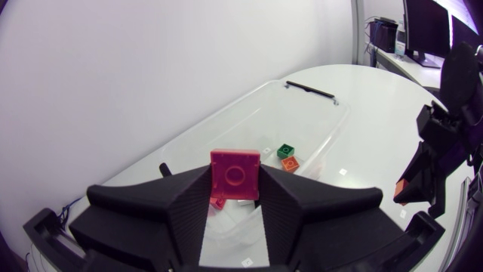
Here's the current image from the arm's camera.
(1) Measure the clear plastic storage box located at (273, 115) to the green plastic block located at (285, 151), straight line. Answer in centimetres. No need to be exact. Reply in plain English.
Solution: Between the clear plastic storage box located at (273, 115) and the green plastic block located at (285, 151), the distance is 9 centimeters.
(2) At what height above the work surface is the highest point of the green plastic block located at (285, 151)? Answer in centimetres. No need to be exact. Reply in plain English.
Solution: The top of the green plastic block located at (285, 151) is 3 centimeters above the work surface.
